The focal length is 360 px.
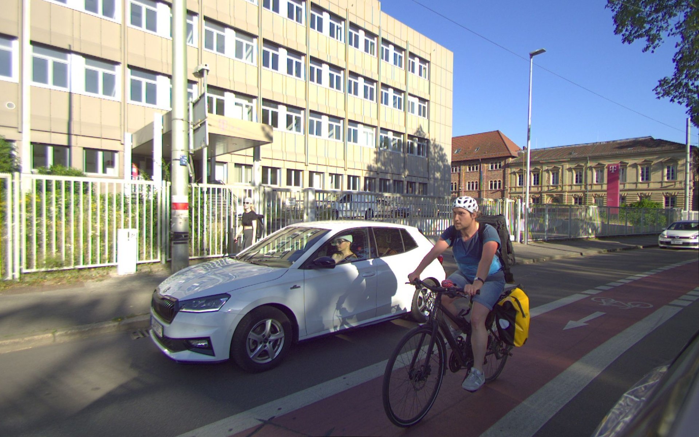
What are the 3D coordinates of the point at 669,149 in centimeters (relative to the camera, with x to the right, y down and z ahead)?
(4423, -846, 4929)

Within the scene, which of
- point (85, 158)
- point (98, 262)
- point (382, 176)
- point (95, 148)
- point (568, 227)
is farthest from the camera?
point (382, 176)

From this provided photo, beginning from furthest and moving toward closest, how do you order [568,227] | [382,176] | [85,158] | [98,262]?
[382,176] > [85,158] > [568,227] > [98,262]

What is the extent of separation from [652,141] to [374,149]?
43.9m

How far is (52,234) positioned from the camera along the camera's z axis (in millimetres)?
8248

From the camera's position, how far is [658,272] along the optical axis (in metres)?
9.43

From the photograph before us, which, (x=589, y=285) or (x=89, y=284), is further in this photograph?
(x=589, y=285)

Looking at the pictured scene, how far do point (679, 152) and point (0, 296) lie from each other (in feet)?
219

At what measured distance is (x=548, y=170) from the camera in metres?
60.6

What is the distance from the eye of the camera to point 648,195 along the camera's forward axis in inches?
1638

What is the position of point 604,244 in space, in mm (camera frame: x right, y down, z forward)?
(12254, 1391, 17040)

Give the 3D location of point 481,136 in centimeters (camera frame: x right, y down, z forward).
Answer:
(2836, -1560, 7509)

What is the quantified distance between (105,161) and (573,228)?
30.7 meters

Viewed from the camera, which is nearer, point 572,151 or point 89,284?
point 89,284

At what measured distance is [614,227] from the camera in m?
22.9

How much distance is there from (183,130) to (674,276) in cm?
1776

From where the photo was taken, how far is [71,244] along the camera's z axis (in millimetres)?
7332

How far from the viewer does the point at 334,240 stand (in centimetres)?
443

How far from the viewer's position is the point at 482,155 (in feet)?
229

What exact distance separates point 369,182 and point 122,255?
3902 cm

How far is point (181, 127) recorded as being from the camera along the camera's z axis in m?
15.8

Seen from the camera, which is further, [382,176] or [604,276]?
[382,176]

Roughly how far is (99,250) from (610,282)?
11.3 metres
